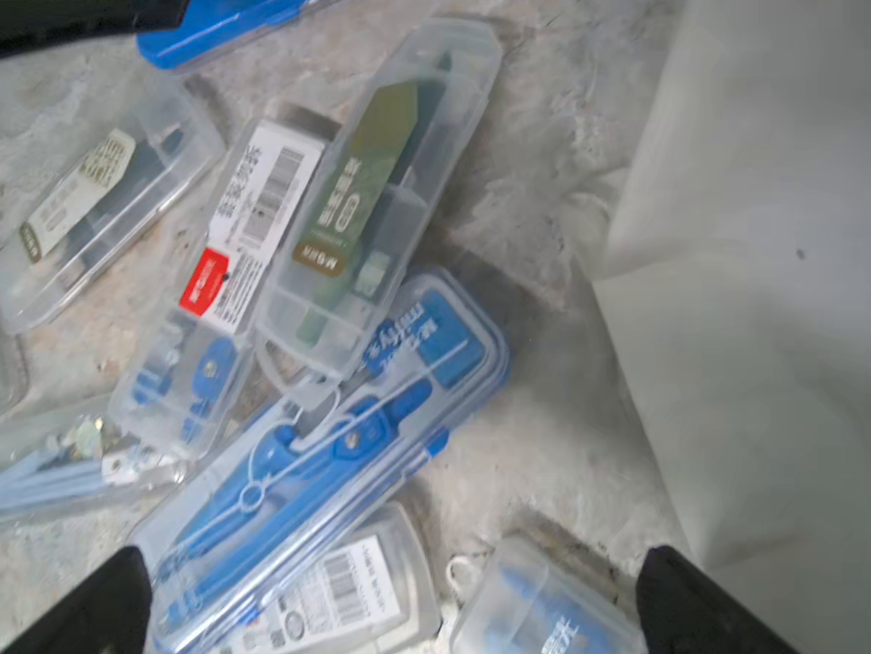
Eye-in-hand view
### Where does the barcode label at x=271, y=197 sit, left or right, with respect to the gripper?
a) right
b) left
b

### Which direction along the image's vertical axis must the gripper shift to point at the barcode label at x=271, y=197?
a) up
b) down
a

### Approach-axis distance from fingertips to the barcode label at x=271, y=197, please.
a) 4.9 inches
b) 2.3 inches
a

